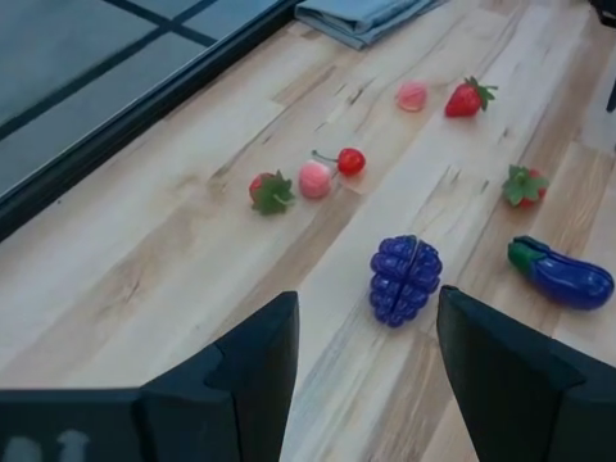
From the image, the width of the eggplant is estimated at 1.3 inches.
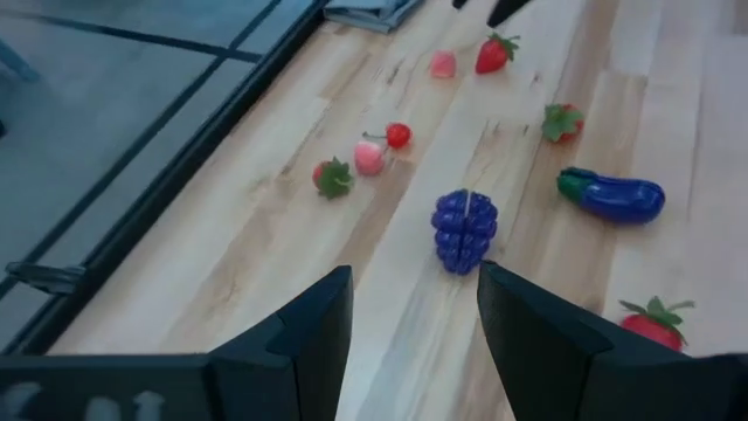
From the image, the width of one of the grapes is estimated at 1.8 inches.
